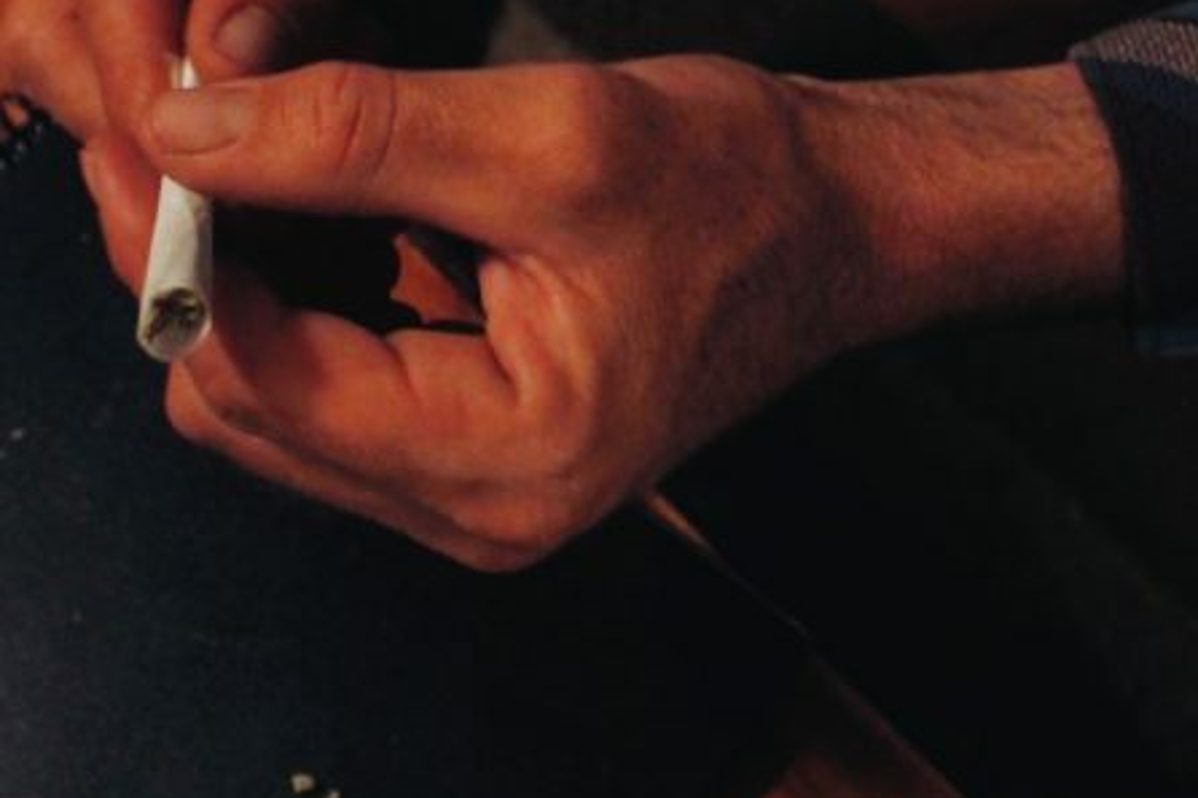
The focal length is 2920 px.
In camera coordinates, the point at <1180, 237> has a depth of 58.0 centimeters.
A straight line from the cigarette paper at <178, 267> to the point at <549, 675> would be 11.4 centimeters long.
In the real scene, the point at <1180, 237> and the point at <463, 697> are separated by 16.7 centimeters, point to point.
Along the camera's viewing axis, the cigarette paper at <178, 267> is 48.7 centimeters out.
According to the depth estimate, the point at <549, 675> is 54.1 centimeters from the camera.
